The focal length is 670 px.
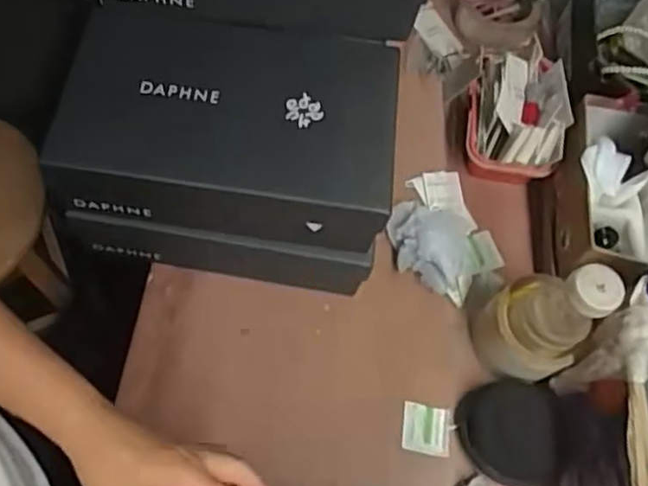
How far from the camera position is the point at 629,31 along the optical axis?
782 millimetres

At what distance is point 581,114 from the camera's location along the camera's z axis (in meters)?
0.741

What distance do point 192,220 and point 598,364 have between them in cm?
38.0

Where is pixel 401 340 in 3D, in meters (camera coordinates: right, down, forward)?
(0.077, 0.097, 0.704)

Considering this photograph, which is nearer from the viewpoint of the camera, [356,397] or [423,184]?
[356,397]

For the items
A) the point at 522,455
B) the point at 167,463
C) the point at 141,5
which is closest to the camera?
the point at 167,463

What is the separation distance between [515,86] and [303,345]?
0.375 m

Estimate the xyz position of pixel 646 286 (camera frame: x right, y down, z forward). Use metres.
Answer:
(0.277, 0.036, 0.614)

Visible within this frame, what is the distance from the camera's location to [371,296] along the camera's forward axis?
2.376ft

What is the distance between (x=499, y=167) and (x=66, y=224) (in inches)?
18.37

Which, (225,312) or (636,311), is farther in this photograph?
(225,312)

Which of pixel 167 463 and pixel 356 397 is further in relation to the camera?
pixel 356 397

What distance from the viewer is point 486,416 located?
0.678 meters

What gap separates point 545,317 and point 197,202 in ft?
1.116

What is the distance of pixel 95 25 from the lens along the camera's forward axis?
1.973 ft

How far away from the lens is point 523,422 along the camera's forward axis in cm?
67.1

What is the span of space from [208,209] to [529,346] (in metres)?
0.321

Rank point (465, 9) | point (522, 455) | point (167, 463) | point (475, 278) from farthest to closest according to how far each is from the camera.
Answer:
point (465, 9) > point (475, 278) > point (522, 455) > point (167, 463)

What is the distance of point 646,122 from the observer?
73.5 centimetres

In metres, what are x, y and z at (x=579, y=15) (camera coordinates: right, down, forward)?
(0.330, -0.296, 0.879)

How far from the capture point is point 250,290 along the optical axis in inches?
28.06

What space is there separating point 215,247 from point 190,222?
4.2 cm

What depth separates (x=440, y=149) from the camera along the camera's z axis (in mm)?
827
